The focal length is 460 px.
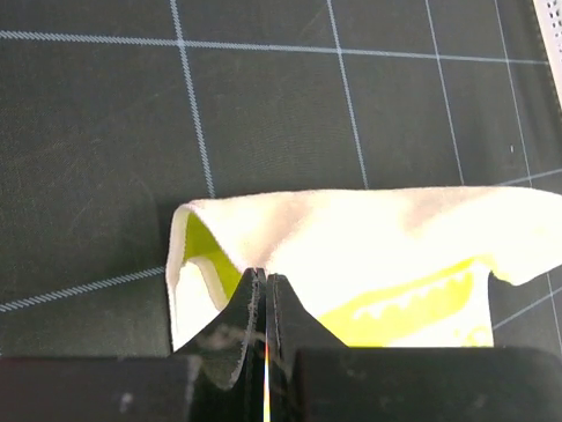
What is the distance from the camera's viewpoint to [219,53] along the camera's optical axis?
24.2 centimetres

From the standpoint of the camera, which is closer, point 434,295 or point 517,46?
point 434,295

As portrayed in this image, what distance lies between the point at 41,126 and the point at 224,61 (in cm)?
9.9

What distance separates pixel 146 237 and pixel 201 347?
132 mm

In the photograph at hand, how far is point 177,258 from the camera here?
0.209 meters

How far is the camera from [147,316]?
0.662 feet

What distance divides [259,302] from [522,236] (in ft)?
0.756

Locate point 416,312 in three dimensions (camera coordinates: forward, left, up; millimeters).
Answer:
(297, -89, -67)

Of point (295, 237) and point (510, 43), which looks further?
point (510, 43)

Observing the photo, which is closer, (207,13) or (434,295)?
(207,13)

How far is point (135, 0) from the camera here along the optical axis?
219mm

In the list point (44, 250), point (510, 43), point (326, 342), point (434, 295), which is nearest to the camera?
point (326, 342)

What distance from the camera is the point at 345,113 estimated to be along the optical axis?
28.9 centimetres

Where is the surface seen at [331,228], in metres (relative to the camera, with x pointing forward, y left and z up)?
(0.208, -0.023, -0.008)

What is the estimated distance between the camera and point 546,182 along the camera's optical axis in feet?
1.408

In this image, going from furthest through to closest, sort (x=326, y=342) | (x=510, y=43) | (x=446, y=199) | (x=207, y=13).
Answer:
1. (x=510, y=43)
2. (x=446, y=199)
3. (x=207, y=13)
4. (x=326, y=342)

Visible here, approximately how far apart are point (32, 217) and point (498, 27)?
1.344 ft

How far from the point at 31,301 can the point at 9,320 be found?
1.0cm

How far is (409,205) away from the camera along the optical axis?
251 mm

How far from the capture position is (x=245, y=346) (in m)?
0.084

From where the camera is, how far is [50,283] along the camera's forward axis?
7.14 inches

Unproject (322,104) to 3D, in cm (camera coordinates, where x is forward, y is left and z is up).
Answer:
(27.9, -2.5, 6.4)

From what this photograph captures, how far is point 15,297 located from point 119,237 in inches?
1.85
